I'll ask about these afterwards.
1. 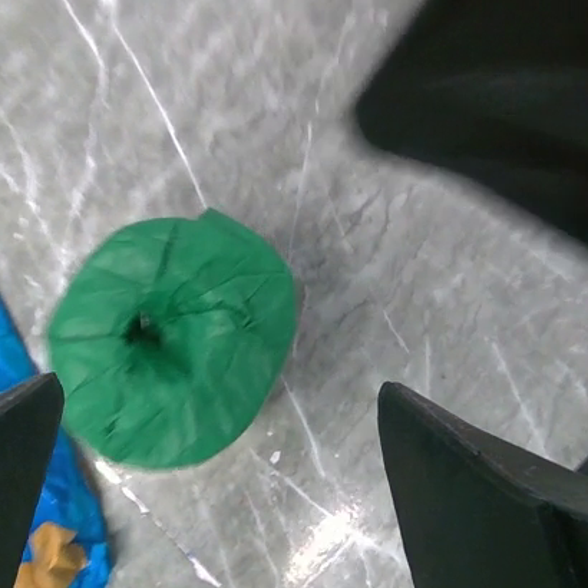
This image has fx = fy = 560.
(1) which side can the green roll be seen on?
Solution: Left.
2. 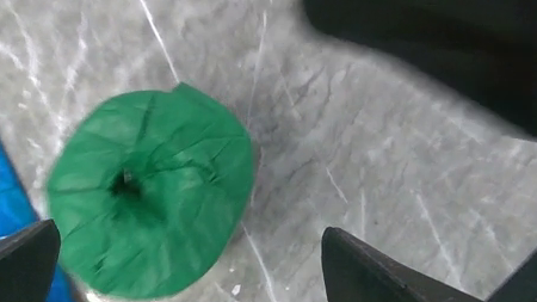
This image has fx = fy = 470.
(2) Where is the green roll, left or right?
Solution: Left.
